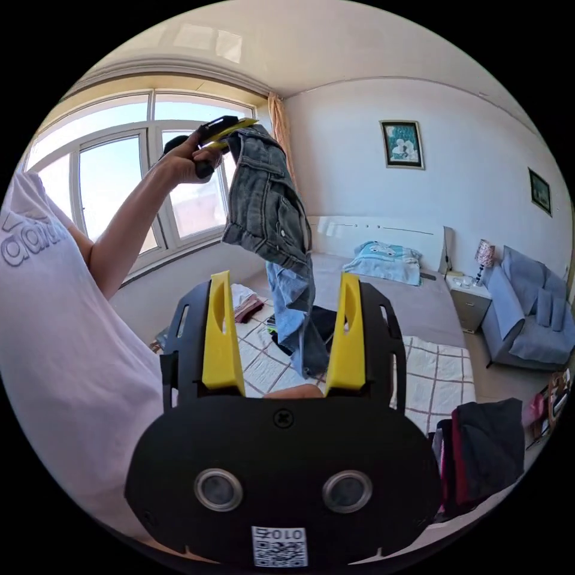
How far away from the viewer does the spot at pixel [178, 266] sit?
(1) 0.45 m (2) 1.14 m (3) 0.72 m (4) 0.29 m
(2)
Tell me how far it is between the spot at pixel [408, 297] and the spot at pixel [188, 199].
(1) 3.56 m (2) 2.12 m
(2)
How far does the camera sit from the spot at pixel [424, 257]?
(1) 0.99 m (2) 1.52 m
(2)
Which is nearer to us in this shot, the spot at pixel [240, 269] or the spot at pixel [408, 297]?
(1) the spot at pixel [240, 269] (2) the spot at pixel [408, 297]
(2)
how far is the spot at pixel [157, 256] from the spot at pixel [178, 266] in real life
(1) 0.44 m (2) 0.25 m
(2)
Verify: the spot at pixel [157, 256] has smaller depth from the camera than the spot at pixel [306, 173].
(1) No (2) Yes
(2)
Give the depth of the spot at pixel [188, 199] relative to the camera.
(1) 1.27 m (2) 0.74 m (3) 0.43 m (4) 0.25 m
(1)
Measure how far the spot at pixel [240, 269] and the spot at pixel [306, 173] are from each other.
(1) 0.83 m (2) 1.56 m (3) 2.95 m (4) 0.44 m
(2)
